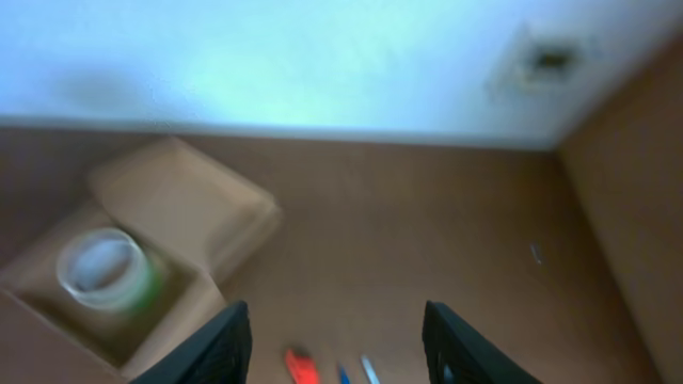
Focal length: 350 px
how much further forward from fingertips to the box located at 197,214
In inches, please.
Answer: ~14.4 in
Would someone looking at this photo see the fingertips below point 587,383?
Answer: no
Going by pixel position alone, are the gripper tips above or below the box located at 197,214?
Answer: below
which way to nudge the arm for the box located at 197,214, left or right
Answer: left
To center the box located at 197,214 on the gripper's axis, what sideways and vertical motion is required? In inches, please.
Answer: left: 8.1 in, down: 6.5 in
